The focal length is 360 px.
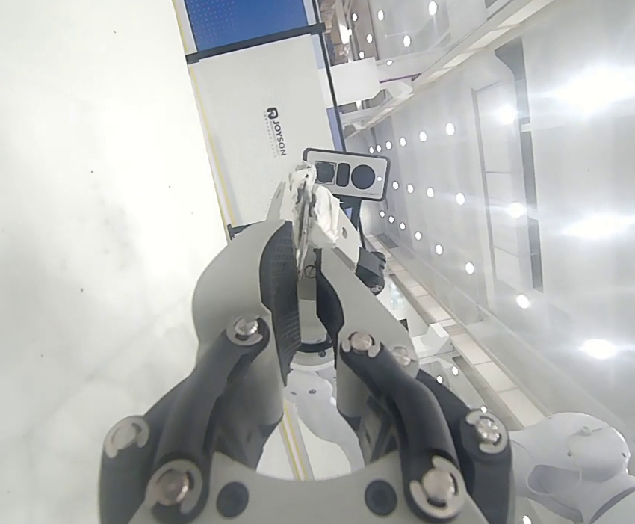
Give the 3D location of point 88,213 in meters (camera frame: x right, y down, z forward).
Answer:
(-0.176, -0.037, 0.269)

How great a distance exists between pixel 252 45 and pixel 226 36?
0.725 ft

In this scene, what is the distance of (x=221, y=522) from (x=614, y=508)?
524 millimetres

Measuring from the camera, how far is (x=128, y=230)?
326mm

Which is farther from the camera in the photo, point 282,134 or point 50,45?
point 282,134

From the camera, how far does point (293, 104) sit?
9.557 feet

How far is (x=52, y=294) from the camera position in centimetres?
21.9

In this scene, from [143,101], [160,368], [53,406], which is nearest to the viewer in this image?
[53,406]

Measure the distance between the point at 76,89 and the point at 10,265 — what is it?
168 millimetres

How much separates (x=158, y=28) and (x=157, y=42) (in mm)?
38

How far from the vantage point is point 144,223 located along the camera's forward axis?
36.1 centimetres

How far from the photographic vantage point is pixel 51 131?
239 mm

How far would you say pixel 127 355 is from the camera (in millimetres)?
291

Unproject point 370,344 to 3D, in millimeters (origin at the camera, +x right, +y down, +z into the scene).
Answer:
(14, 21, 94)

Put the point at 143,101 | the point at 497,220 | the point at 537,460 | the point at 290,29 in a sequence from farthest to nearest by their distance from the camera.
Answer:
the point at 497,220
the point at 290,29
the point at 537,460
the point at 143,101

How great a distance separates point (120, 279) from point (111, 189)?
79mm

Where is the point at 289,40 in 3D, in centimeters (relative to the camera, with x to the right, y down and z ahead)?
(-22.4, -176.7, 278.2)

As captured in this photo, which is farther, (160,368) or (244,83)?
(244,83)

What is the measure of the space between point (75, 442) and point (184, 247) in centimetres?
28.4

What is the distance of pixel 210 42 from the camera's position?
2778 millimetres

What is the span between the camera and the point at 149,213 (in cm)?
37.9

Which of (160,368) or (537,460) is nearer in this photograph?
(160,368)

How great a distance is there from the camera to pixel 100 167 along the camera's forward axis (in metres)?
0.295
